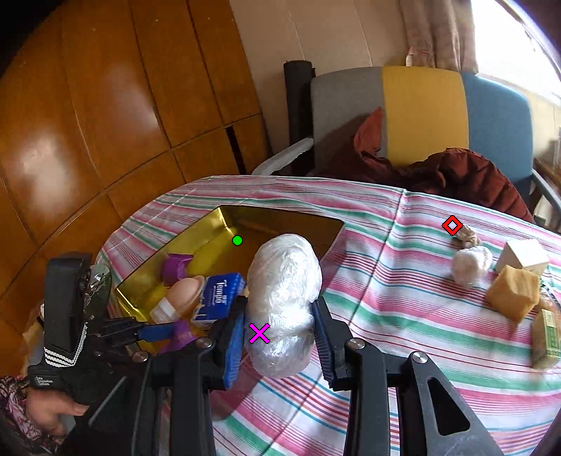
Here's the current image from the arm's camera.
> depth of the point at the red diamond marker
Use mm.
284 millimeters
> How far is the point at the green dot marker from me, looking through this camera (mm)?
394 millimeters
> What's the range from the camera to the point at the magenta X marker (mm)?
99 millimeters
